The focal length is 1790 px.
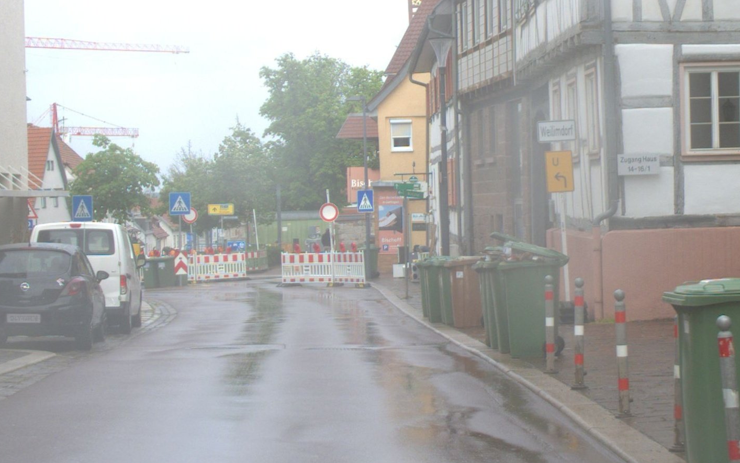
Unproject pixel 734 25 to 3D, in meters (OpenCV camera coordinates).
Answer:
(5.28, -2.97, 26.05)

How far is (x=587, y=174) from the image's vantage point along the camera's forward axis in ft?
89.5

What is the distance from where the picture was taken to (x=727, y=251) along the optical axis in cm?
2609

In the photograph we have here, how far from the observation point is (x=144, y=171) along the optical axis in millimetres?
64270

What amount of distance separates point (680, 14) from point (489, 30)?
15485mm

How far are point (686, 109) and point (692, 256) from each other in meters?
2.13

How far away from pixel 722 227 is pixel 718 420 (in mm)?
16645

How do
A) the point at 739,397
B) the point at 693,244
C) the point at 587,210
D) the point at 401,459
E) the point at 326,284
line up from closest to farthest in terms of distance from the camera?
the point at 739,397 → the point at 401,459 → the point at 693,244 → the point at 587,210 → the point at 326,284

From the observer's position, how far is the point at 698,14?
85.4 ft

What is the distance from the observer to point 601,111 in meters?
28.0

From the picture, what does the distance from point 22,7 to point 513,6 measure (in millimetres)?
12264

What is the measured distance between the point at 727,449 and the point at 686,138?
54.9 feet

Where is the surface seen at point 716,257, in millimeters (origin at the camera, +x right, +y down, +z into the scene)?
(5004, 369, 25988)

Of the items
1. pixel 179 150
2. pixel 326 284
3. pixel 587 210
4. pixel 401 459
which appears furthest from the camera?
pixel 179 150

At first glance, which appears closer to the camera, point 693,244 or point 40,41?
point 693,244

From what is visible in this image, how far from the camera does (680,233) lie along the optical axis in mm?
26692

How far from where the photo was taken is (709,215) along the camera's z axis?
85.8 ft

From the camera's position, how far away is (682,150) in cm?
2610

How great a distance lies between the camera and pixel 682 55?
1026 inches

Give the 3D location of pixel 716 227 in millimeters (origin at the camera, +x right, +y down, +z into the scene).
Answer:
(5116, -58, 26591)

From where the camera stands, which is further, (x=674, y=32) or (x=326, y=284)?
(x=326, y=284)

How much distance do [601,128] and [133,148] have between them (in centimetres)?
3921

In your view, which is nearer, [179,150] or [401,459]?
[401,459]
